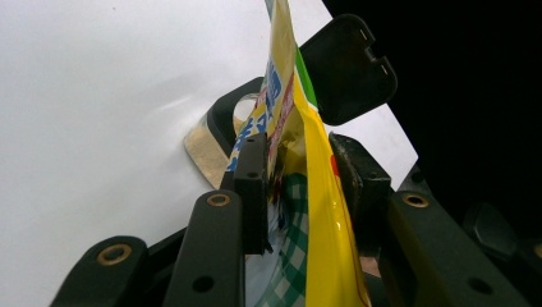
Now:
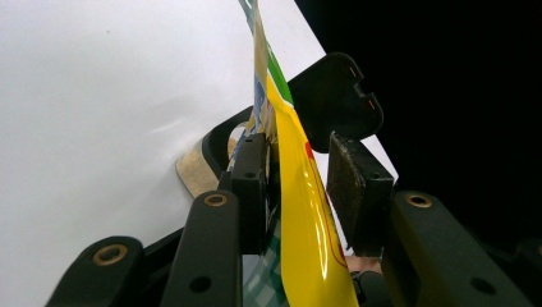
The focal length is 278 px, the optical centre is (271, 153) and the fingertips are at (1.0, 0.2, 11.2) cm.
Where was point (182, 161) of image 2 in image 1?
[190, 138]
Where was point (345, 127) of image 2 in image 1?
[356, 95]
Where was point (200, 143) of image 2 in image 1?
[205, 119]
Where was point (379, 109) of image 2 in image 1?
[392, 74]
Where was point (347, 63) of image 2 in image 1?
[357, 25]
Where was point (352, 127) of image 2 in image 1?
[363, 95]
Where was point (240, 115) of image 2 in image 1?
[247, 86]
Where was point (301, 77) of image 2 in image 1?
[308, 44]
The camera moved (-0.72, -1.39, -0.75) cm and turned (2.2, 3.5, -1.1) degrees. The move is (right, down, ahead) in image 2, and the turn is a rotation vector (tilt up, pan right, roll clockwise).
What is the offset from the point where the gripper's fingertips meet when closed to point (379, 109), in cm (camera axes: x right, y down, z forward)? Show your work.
In image 1: (392, 74)
Lens distortion: small
Corrected for the turn = (392, 74) rotated by (-2.2, -3.5, 1.1) degrees = (373, 89)
Disparity in y = 89 - 109 = -20 px
Pixels from centre = 89 - 153 = -64 px
Depth = (focal length * move down - pixels from centre * move ahead) / disparity = (278 * (-1.39) - (-64) * (-0.75)) / (-20) = (-386.42 - 48) / (-20) = -434.42 / (-20) = 21.7 cm
Right of the camera = (x - centre x) * depth / focal length = (379 - 271) * 21.7 / 278 = 8.4 cm
Down from the camera = (y - centre y) * depth / focal length = (109 - 153) * 21.7 / 278 = -3.4 cm
From the fingertips = (right, down, depth) - fingertips = (8.4, -3.4, 21.7) - (1.0, 0.2, 11.2) = (7.4, -3.6, 10.5) cm
Between the fingers? no
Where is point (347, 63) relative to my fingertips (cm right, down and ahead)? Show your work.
In image 1: (357, 25)
Lens distortion: small
Corrected for the turn = (357, 25) rotated by (-2.2, -3.5, 1.1) degrees = (340, 41)
Disparity in y = 41 - 63 = -22 px
Pixels from centre = 41 - 153 = -112 px
Depth = (focal length * move down - pixels from centre * move ahead) / disparity = (278 * (-1.39) - (-112) * (-0.75)) / (-22) = (-386.42 - 84) / (-22) = -470.42 / (-22) = 21.4 cm
Right of the camera = (x - centre x) * depth / focal length = (347 - 271) * 21.4 / 278 = 5.9 cm
Down from the camera = (y - centre y) * depth / focal length = (63 - 153) * 21.4 / 278 = -6.9 cm
From the fingertips = (right, down, depth) - fingertips = (5.9, -6.9, 21.4) - (1.0, 0.2, 11.2) = (4.9, -7.1, 10.2) cm
Between the fingers? no
